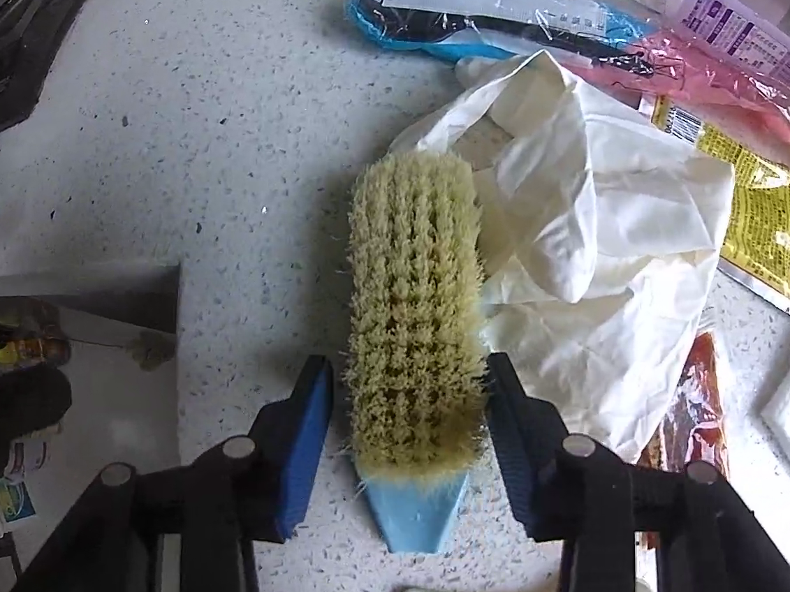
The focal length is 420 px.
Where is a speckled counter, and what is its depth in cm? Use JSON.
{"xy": [237, 129], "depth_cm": 15.8}
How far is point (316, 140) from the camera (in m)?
0.15
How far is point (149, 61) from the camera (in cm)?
17.6
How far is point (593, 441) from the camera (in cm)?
7.4
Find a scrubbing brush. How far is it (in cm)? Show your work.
Location: (415, 301)
Endpoints: (349, 351), (483, 351)
Apparent size = 483 - 349 = 134 px
Physical size ≈ 3.4 cm
Distance = focal length × physical size / apparent size = 420 × 3.4 / 134 = 10.7 cm
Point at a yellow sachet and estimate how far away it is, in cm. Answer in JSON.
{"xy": [760, 210], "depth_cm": 13.0}
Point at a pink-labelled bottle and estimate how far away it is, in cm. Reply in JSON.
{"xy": [717, 2], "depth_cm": 12.3}
